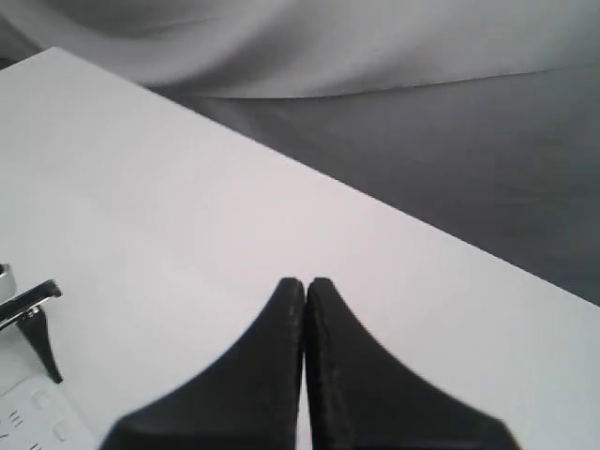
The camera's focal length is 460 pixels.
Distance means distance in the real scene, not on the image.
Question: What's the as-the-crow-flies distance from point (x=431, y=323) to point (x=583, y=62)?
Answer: ~40.8 centimetres

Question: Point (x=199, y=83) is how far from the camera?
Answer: ~108.8 centimetres

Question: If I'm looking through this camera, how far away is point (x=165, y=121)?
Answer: ~79.6 centimetres

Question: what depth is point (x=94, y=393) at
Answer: ~46.5 centimetres

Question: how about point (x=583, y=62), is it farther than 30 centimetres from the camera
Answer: yep

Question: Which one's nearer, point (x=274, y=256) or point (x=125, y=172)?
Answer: point (x=274, y=256)

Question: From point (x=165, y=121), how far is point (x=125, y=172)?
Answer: ~13.5 centimetres

